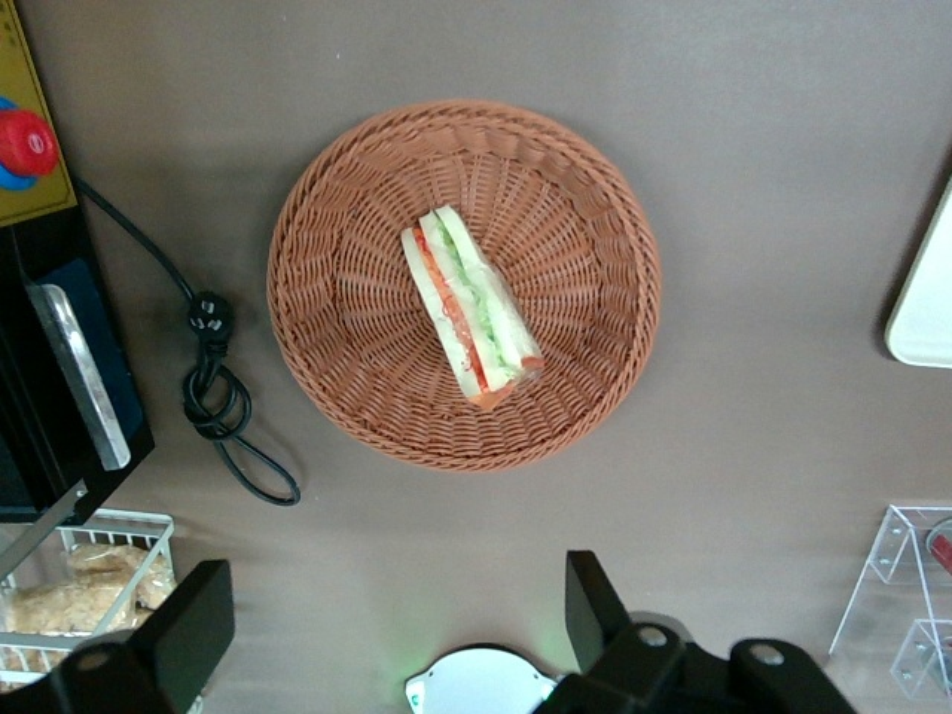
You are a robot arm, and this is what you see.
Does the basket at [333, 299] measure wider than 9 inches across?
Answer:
yes
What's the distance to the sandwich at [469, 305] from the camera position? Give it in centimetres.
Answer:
approx. 39.5 centimetres
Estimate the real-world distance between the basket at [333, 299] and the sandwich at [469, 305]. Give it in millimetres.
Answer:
approx. 143 millimetres
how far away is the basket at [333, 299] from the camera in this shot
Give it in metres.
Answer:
approx. 0.481 metres
